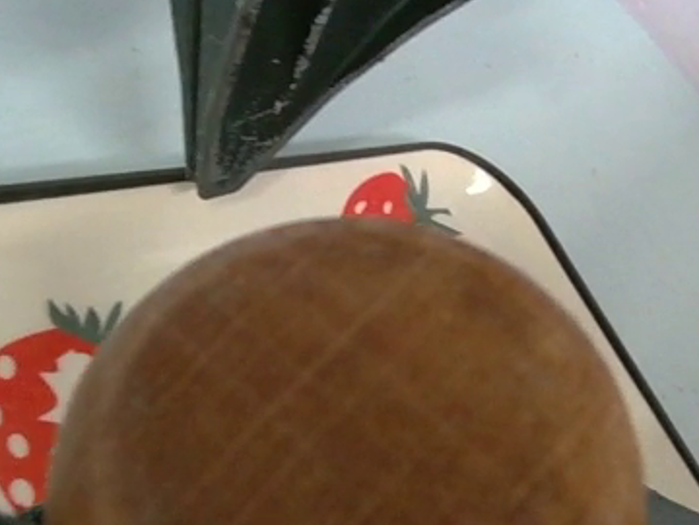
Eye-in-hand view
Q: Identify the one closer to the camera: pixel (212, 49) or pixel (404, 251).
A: Pixel (404, 251)
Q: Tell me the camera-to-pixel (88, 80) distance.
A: 0.262 m
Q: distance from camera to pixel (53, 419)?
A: 0.196 m
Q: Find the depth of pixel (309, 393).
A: 0.066 m
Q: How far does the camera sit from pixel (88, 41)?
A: 0.271 m
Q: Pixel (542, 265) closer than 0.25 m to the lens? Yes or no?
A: No
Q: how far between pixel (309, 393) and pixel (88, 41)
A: 0.236 m
